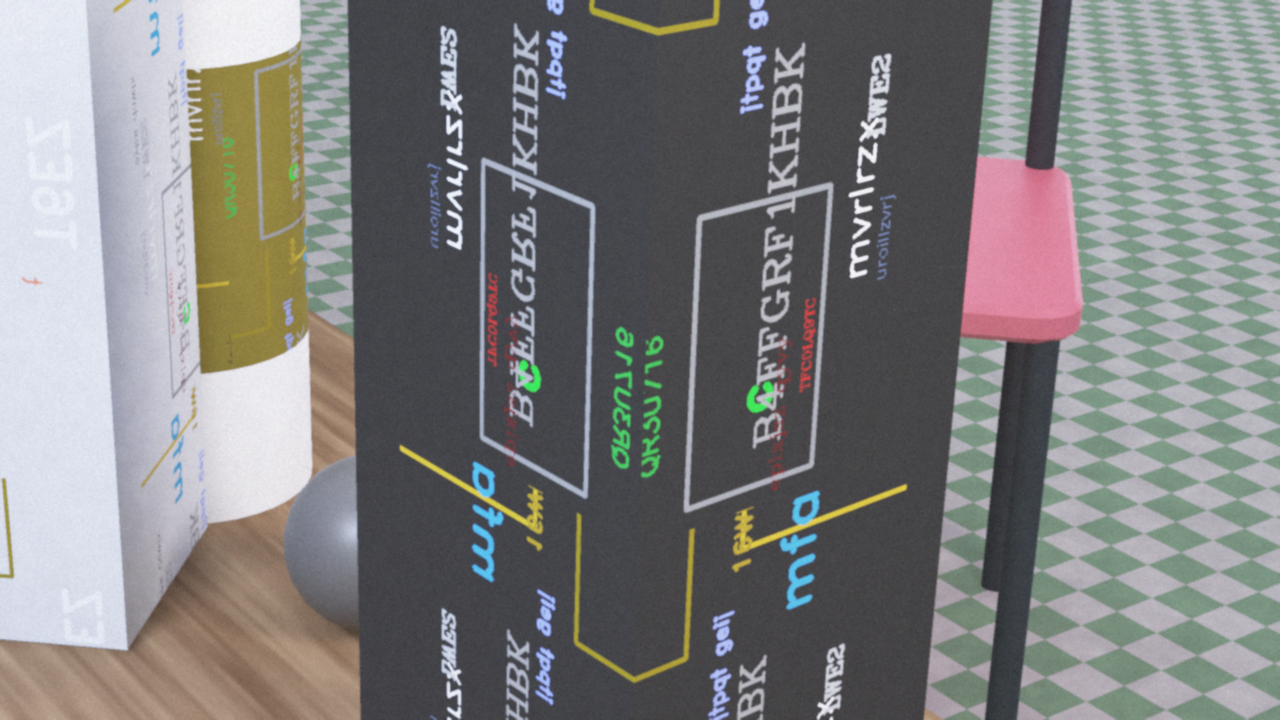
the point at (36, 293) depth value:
455 mm
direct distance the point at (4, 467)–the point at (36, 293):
42 mm
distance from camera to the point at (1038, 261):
1883 mm
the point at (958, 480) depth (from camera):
2547 mm
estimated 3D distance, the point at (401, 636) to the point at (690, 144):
117 mm
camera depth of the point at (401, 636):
371 mm
